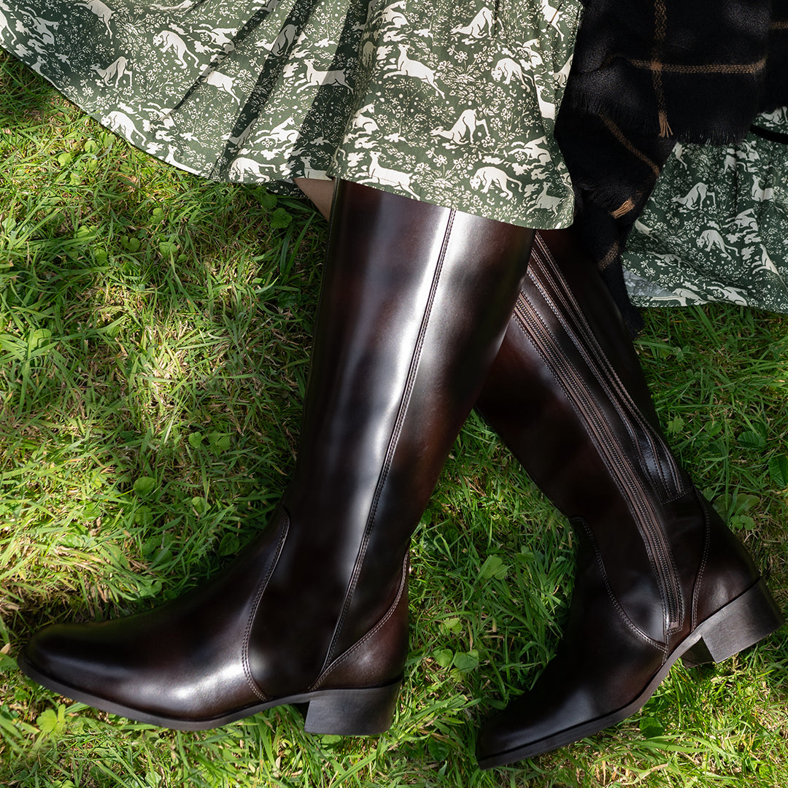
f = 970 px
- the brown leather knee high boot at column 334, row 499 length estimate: 16.3 inches
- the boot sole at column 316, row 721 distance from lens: 29.7 inches
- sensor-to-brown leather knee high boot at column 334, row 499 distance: 26.6 inches
